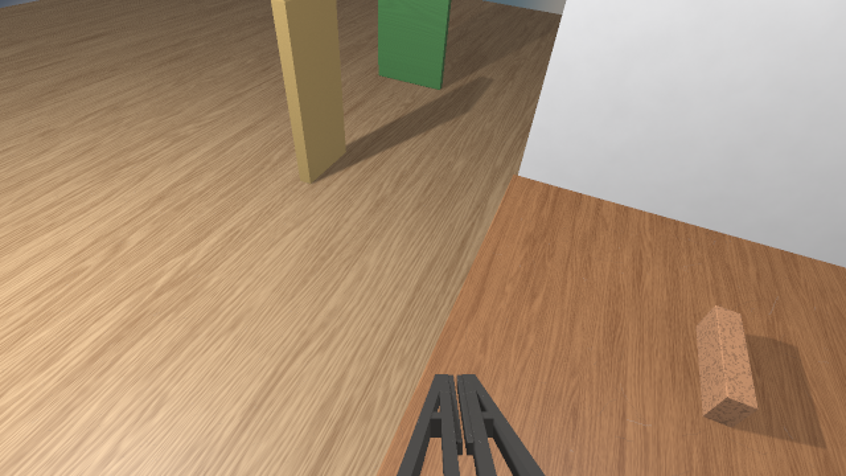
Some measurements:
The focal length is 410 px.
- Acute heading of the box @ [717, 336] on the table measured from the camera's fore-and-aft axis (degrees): 20°
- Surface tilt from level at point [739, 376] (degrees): 0°
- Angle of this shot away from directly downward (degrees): 47°
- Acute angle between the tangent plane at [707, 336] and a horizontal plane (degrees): 90°
